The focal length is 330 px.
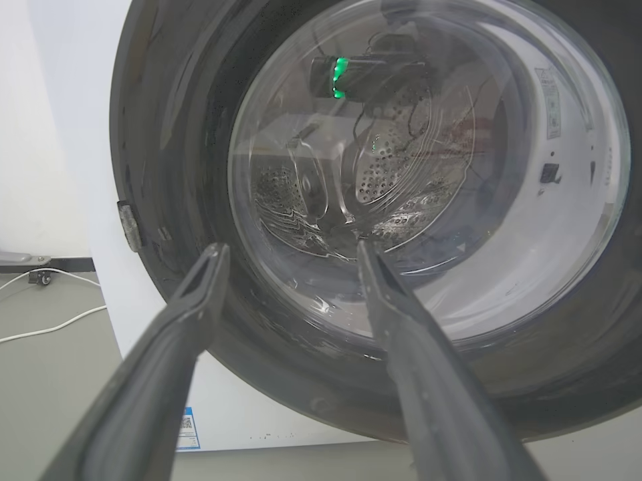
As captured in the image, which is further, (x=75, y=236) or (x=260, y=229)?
(x=75, y=236)

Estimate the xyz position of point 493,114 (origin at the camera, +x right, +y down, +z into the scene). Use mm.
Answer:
(181, -132, 350)

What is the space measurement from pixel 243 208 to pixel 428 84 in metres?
0.230

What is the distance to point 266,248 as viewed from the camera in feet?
1.256

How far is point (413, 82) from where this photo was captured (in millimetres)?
331

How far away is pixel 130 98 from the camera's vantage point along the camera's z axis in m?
0.245

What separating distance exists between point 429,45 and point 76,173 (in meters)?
0.353

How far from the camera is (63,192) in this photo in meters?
0.852

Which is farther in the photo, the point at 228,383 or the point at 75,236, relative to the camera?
the point at 75,236

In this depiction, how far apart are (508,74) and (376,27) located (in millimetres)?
141

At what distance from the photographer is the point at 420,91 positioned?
0.338 metres

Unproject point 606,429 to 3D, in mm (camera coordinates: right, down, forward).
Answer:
(536, 355, 624)

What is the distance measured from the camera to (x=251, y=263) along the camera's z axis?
36.9cm

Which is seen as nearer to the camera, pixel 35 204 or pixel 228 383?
pixel 228 383

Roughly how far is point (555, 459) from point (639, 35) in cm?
64.4

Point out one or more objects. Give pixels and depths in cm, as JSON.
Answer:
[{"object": "drum", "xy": [396, 168], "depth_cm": 38.5}]

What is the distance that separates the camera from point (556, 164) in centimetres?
37.0

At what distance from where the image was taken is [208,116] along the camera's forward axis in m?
0.278
